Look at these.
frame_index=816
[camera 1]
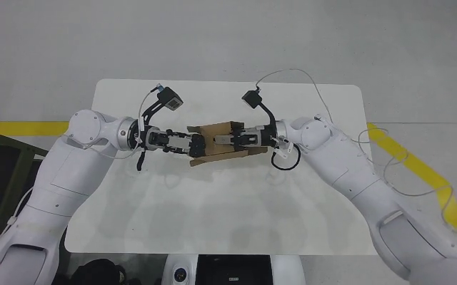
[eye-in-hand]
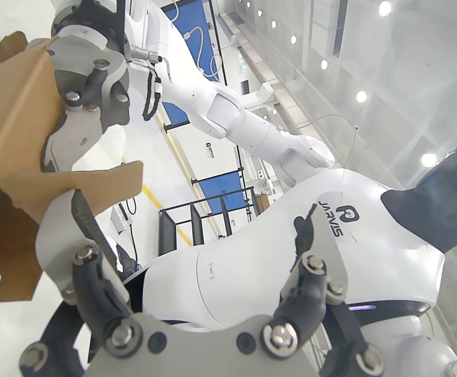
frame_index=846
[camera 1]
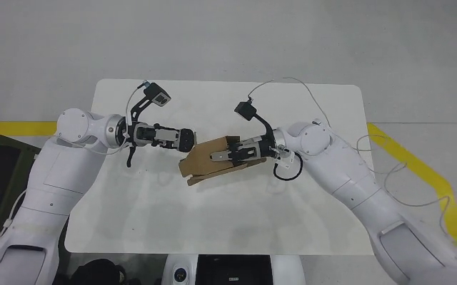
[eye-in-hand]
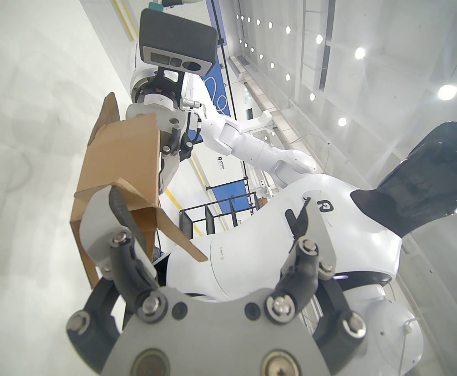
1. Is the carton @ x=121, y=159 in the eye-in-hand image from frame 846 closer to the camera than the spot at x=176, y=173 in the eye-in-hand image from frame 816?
yes
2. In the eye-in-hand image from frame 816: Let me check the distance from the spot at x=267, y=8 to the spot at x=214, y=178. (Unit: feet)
14.7 feet
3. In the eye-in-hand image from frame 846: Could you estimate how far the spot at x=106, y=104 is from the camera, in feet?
0.7 feet
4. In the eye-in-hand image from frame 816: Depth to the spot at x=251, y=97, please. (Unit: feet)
18.0 feet
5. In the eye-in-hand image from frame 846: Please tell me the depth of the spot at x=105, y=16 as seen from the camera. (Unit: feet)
5.2 feet
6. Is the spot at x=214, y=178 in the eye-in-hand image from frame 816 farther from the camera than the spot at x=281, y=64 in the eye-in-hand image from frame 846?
no
